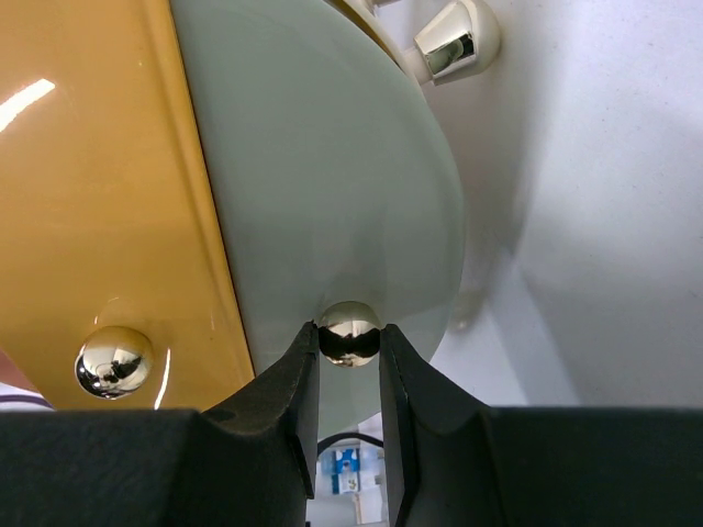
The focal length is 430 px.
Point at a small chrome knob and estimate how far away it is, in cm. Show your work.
Position in the image: (113, 362)
Edges: (102, 397), (125, 327)
Size in the image = √((125 - 102)² + (397 - 327)²) = 74 px
Actual size ≈ 2.2 cm
Distance = focal length × actual size / size in the image = 430 × 2.2 / 74 = 12.8 cm
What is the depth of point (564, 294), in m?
0.13
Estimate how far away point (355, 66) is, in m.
0.10
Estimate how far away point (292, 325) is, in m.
0.15
